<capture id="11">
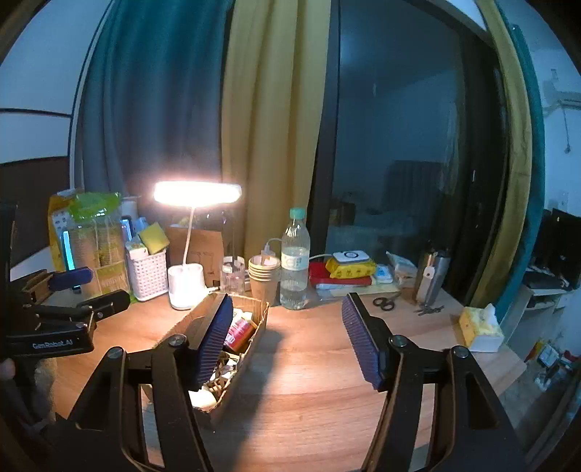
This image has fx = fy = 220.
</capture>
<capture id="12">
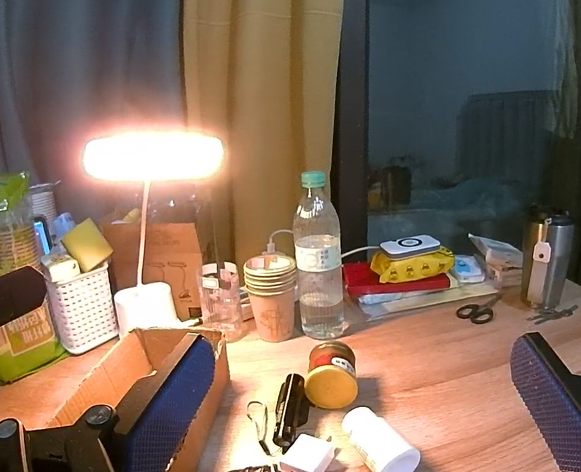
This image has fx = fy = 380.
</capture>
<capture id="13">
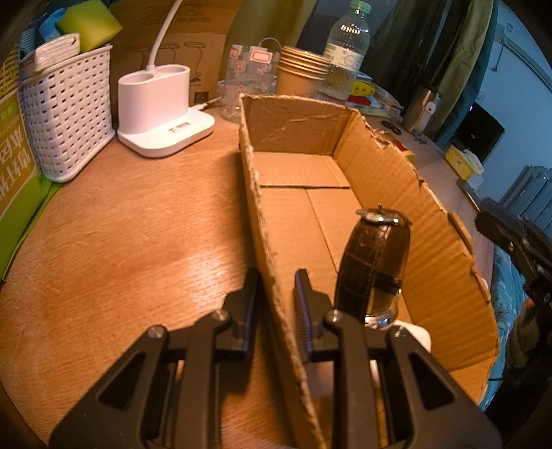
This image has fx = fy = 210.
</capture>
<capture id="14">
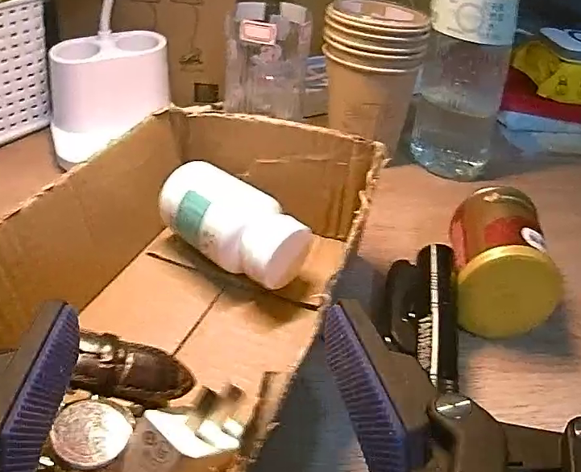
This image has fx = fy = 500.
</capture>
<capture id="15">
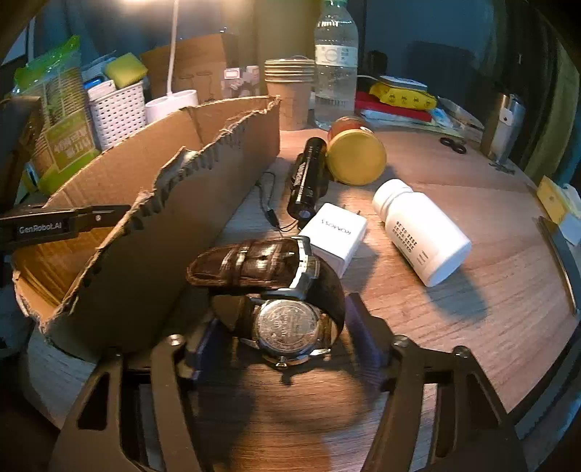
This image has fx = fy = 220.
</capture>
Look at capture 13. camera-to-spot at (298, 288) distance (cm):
10.6
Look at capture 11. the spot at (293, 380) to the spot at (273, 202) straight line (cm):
45.6
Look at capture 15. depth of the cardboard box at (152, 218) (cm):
8.4
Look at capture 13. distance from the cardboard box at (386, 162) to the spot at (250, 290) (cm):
15.5
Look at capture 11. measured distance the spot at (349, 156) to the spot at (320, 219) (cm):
24.1
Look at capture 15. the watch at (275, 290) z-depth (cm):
7.1
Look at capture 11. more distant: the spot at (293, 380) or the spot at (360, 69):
spot at (360, 69)
